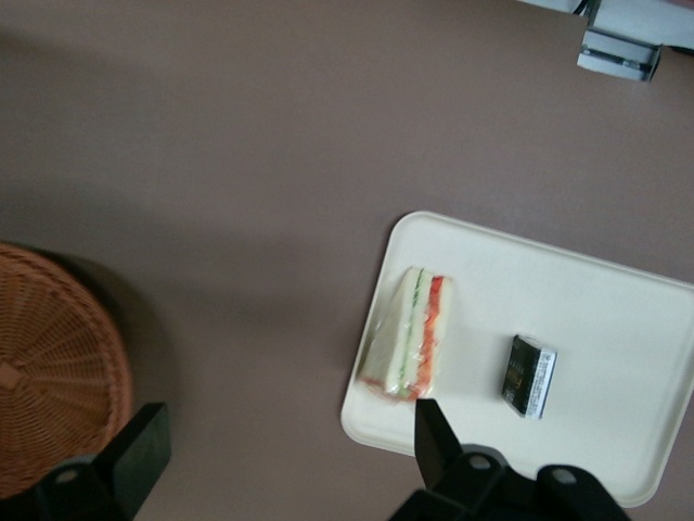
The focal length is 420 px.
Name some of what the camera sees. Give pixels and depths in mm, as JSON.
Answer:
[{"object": "sandwich", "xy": [405, 334], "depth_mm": 433}]

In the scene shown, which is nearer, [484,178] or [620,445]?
[484,178]

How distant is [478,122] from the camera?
44.4 centimetres

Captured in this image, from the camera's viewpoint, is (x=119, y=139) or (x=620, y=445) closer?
(x=119, y=139)

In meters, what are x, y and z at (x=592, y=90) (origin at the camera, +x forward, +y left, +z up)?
(0.442, -0.257, 0.185)

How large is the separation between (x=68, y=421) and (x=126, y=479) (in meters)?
0.429

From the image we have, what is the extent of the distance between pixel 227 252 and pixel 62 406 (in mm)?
241

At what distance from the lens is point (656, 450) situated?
48.1cm

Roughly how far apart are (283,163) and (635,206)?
0.384 m

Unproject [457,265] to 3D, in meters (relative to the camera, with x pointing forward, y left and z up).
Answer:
(0.459, -0.117, 0.001)

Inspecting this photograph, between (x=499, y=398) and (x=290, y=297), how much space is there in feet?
0.857

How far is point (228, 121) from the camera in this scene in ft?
1.448

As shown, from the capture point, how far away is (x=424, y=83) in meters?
0.440

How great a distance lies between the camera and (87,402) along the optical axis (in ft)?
1.472

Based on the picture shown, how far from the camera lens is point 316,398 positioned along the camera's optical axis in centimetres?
47.3

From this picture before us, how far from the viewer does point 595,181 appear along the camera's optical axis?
45.1 cm

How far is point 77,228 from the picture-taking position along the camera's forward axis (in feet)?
1.476
